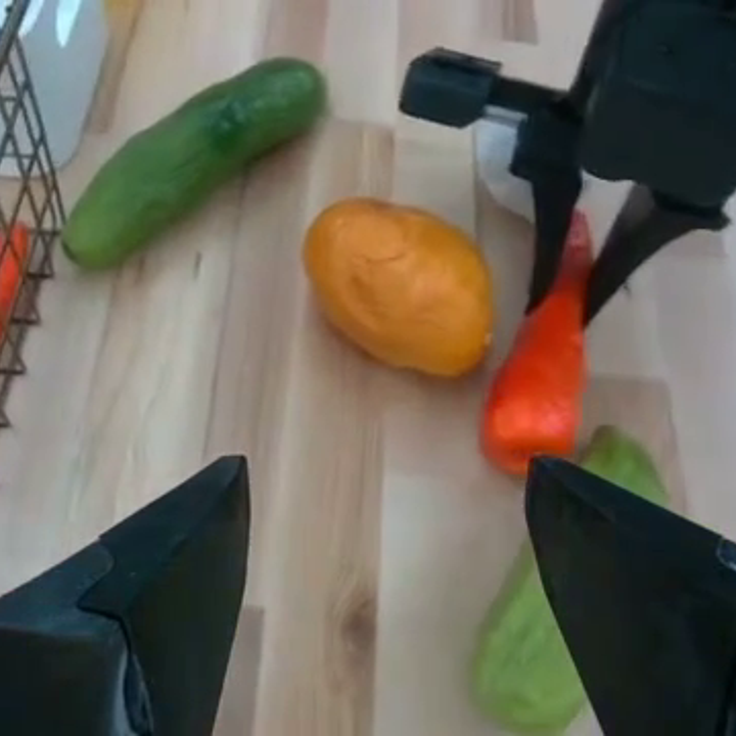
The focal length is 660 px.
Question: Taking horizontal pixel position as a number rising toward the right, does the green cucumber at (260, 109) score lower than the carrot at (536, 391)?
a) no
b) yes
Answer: b

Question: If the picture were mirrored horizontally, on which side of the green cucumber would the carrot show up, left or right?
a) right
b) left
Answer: b

